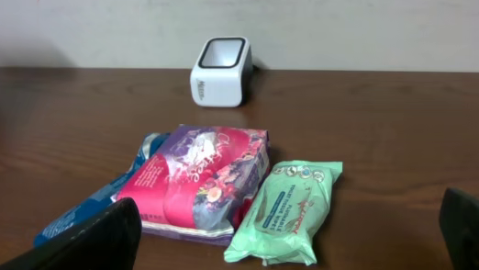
Which way should the gripper drift, right or left, to bump into the blue wrapper? Left
After a horizontal mirror of the image, is the blue wrapper found to the left or right of the white box scanner? Right
With y measured upward from the image's bottom edge, is the y of the white box scanner less than the y of the blue wrapper? No
Should a hand pushing the white box scanner toward the gripper rest on its right side, camera's view? No
